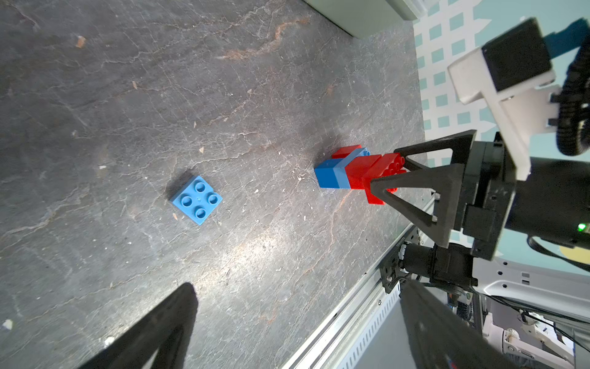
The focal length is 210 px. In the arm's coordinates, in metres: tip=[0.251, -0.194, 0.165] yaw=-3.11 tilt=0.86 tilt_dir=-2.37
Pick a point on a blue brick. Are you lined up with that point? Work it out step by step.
Blue brick: at (195, 199)
Where the gripper would land if it went straight down: (200, 241)
Offset right in the picture ≈ -0.012 m
Offset up in the picture ≈ 0.040 m
Picture right, in the arm's axes = (cos(yaw), sin(yaw)) = (cos(-3.11), sin(-3.11)) = (-1.000, -0.032)
Picture up, in the arm's axes = (-sin(yaw), cos(yaw)) = (0.032, -1.000)
Move = offset right × picture right + offset up × picture up = -0.012 × (-1.000, -0.032) + 0.040 × (0.032, -1.000) = (0.013, -0.040) m
New position = tip + move = (0.251, -0.194) + (0.013, -0.040) = (0.264, -0.234) m
Distance to move = √(0.013² + (-0.040)²) = 0.042 m
Lined up (within 0.02 m)? 0.042 ≥ 0.02, so no
